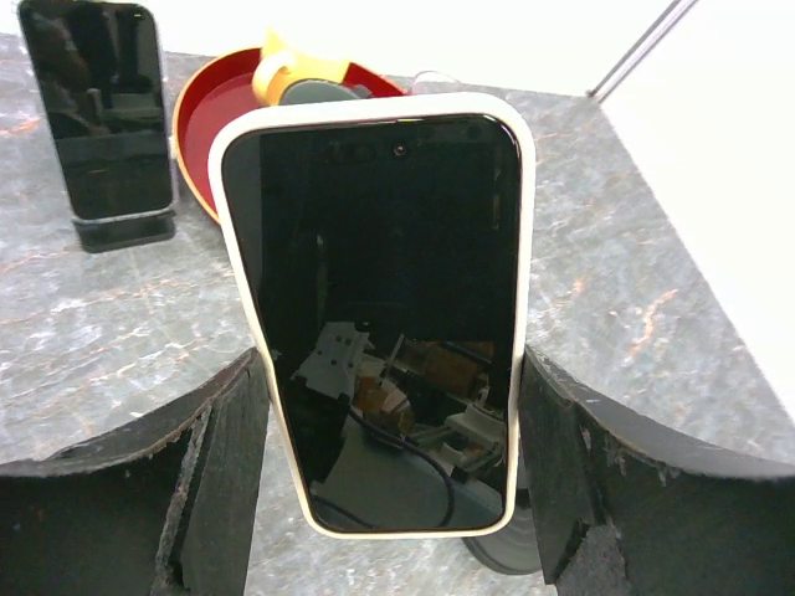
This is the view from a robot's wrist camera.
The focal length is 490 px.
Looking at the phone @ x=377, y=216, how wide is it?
Probably around 7.5 centimetres.
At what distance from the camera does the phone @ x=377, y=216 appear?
Its depth is about 11.6 centimetres.
